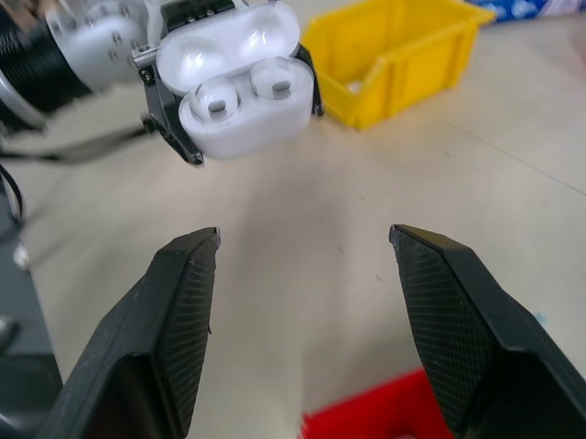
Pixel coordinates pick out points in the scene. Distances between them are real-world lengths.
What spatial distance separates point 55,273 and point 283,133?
25.2cm

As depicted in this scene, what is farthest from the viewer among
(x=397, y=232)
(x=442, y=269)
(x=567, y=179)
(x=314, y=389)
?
(x=567, y=179)

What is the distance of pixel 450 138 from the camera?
1.136 ft

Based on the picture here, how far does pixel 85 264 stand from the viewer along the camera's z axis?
28.9cm

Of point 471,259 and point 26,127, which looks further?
point 26,127

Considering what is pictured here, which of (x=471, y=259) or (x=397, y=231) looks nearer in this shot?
(x=471, y=259)

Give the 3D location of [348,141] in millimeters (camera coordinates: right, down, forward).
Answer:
(60, -77, 355)

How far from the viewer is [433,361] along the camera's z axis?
0.076 m

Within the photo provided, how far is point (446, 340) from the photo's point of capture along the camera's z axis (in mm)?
70

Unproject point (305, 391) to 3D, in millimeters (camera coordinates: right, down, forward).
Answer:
(11, 101, 211)

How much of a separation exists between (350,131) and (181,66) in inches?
10.49

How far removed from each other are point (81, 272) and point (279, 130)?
23.5 centimetres

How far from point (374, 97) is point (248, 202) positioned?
15.6 centimetres

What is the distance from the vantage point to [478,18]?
0.349m

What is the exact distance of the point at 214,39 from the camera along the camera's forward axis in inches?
4.80

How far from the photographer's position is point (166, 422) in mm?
63

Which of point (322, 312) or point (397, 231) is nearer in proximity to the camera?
point (397, 231)

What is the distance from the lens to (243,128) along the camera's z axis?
4.91 inches

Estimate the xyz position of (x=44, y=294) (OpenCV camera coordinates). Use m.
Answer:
(-0.188, 0.059, 0.277)

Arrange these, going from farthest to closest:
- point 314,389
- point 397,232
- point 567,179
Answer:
1. point 567,179
2. point 314,389
3. point 397,232

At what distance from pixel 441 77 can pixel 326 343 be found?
0.303m

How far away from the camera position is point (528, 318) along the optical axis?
6.0 cm

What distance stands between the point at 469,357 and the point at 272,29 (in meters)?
0.115
